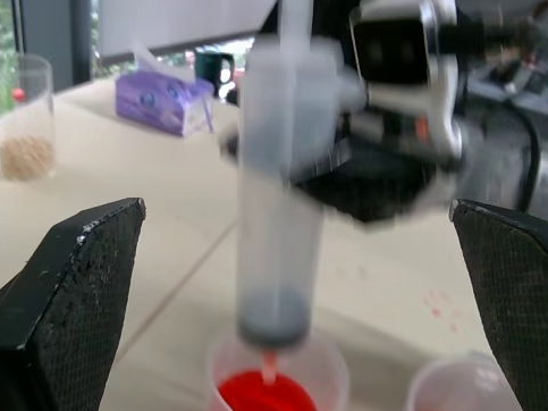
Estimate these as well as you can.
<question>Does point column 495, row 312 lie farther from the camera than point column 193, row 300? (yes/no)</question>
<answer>no</answer>
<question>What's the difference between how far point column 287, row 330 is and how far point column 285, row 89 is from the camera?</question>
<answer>57 mm</answer>
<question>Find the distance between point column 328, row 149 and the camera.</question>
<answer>180 mm</answer>
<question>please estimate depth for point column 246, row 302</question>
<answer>218 mm</answer>
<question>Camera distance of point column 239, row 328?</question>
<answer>228 mm</answer>
